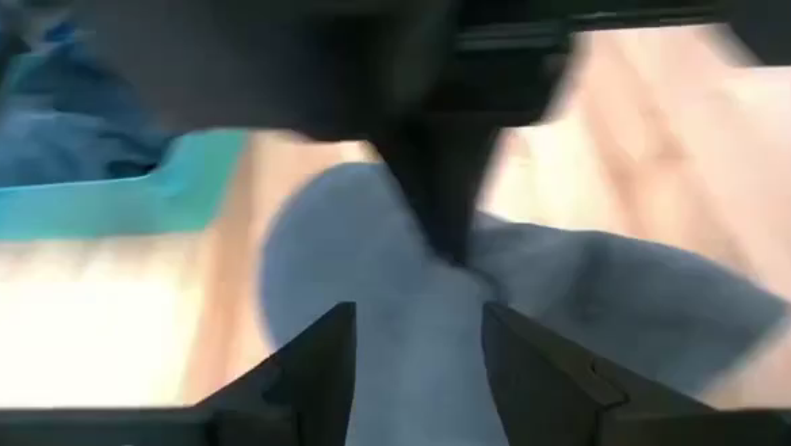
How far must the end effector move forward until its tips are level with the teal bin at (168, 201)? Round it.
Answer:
0.21 meters.
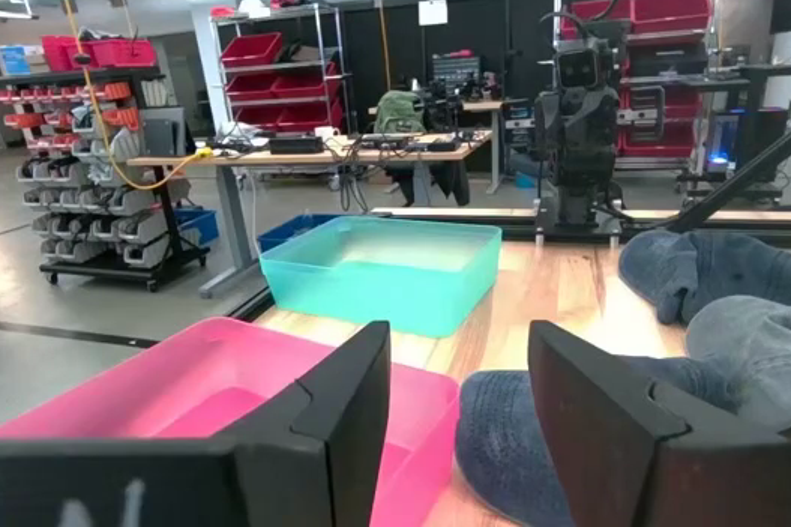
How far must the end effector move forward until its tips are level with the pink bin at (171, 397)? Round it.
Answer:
0.24 meters.
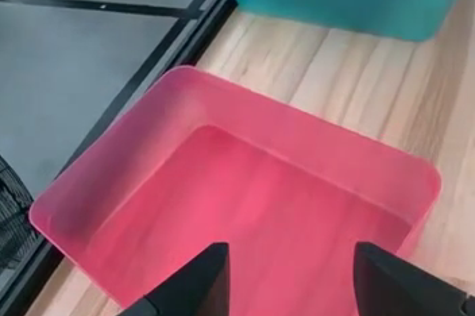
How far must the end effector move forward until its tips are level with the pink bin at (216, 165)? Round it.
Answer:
0.29 meters.
